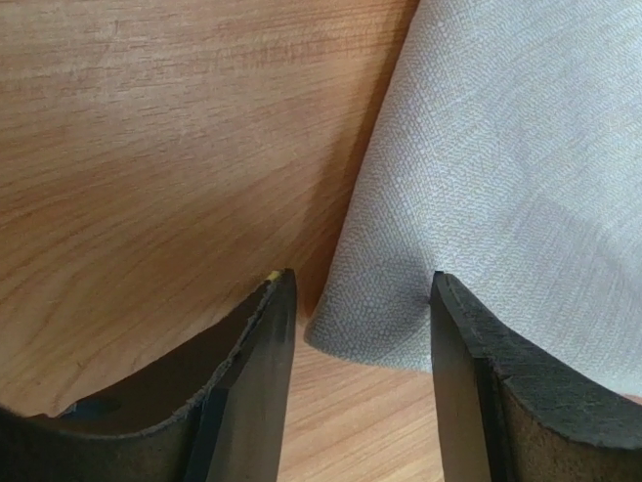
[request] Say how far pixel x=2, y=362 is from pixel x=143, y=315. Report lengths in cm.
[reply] roughly 2.7 centimeters
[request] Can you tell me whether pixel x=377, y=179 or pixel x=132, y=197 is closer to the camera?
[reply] pixel x=132, y=197
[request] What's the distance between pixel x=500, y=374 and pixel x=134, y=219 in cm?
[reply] roughly 7.9 centimeters
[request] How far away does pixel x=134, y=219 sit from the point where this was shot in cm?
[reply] roughly 12.9 centimeters
